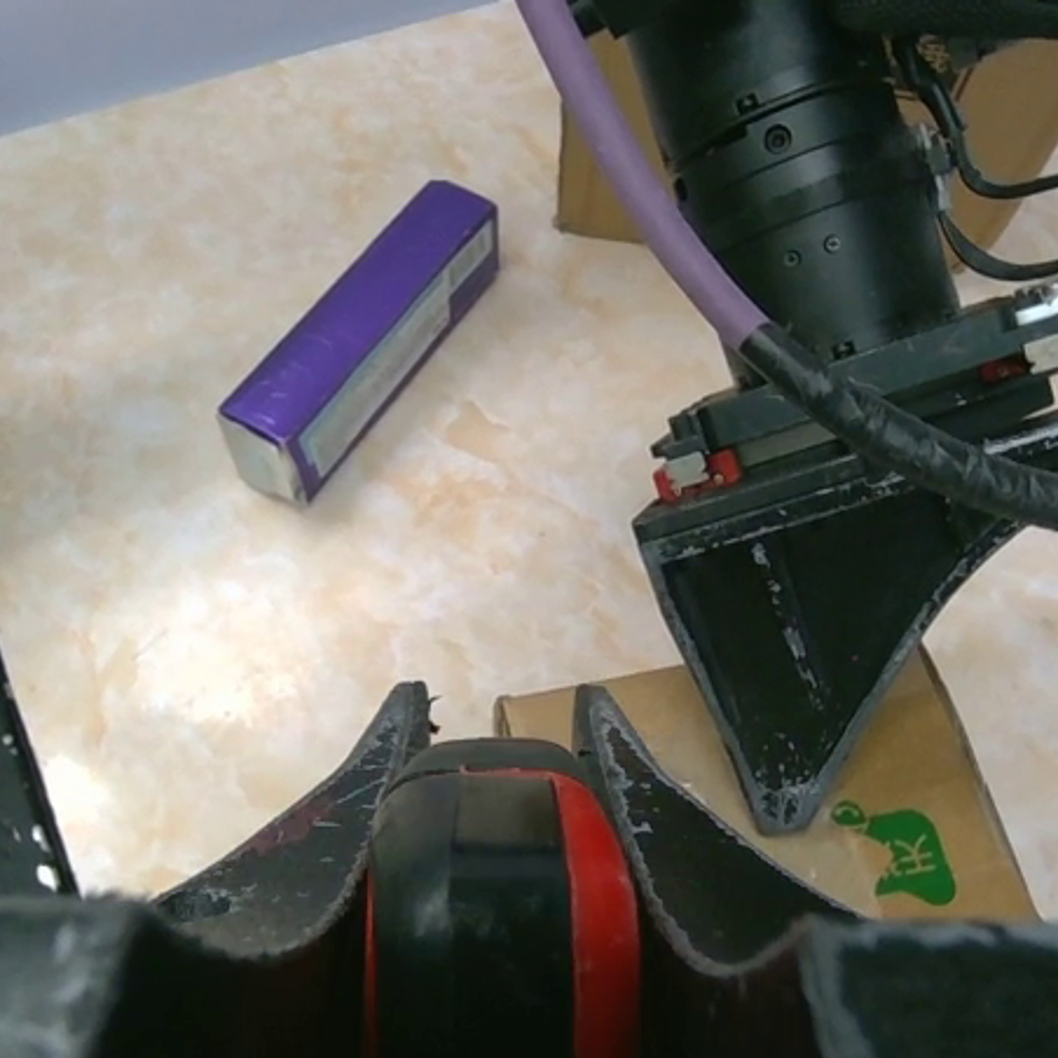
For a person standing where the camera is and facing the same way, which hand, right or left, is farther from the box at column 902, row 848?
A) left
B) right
A) left
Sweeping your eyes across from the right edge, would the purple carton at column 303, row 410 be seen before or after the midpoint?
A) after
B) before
A) after
